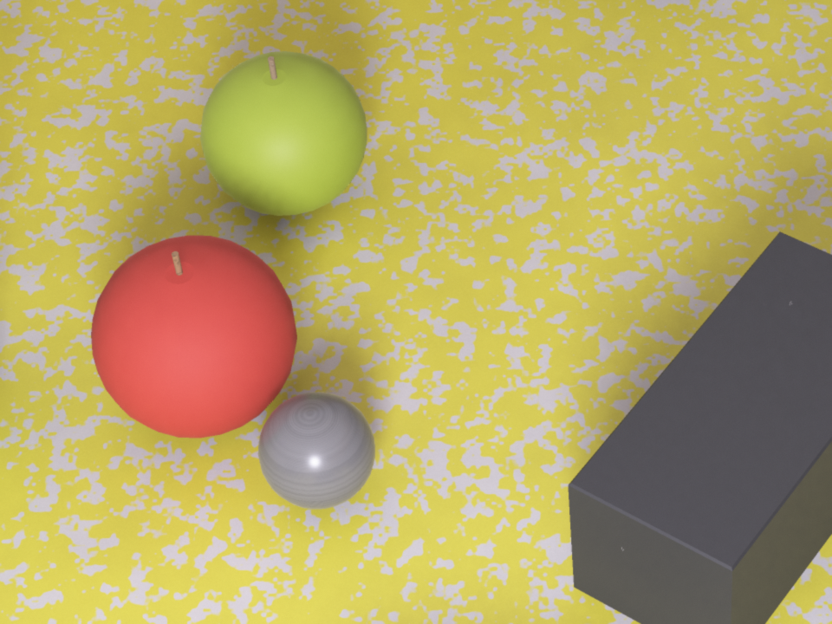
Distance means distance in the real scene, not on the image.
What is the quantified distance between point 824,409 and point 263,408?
0.209 metres

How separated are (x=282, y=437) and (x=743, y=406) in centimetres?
16.5

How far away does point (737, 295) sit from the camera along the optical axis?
84.3 centimetres

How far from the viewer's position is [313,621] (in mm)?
840

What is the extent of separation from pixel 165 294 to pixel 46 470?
92mm

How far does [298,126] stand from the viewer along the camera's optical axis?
929 millimetres

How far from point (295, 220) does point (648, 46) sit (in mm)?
177

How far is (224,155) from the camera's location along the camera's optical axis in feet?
3.079

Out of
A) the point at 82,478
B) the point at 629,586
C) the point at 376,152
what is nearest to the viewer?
the point at 629,586

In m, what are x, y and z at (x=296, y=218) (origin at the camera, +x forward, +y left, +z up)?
(0.973, 0.049, 0.038)

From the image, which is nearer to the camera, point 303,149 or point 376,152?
point 303,149

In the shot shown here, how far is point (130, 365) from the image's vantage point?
85.7cm

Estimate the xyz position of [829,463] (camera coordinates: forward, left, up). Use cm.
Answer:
(80.7, -14.1, -5.2)

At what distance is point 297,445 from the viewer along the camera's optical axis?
84.4 cm

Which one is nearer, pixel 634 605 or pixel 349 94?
pixel 634 605

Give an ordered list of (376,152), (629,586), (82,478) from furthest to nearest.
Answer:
(376,152)
(82,478)
(629,586)

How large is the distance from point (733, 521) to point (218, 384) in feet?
0.644

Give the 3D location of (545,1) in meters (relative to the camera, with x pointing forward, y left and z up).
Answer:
(1.049, -0.057, 0.138)

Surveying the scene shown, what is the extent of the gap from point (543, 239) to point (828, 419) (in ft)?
0.610

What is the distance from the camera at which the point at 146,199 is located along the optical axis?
987 millimetres

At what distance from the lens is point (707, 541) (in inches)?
30.49

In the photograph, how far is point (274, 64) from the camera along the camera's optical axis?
3.059 ft

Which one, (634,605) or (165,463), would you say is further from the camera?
(165,463)
